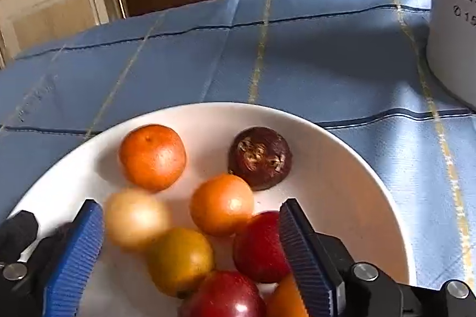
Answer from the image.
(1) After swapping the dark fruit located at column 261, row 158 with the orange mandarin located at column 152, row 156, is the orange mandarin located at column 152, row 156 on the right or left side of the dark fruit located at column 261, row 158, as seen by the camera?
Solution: right
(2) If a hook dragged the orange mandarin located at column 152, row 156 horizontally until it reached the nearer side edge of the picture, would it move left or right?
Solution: left
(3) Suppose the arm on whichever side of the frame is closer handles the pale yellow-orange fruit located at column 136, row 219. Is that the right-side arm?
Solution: no
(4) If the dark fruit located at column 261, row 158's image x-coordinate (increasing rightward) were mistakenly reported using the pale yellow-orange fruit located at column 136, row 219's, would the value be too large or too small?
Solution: too small
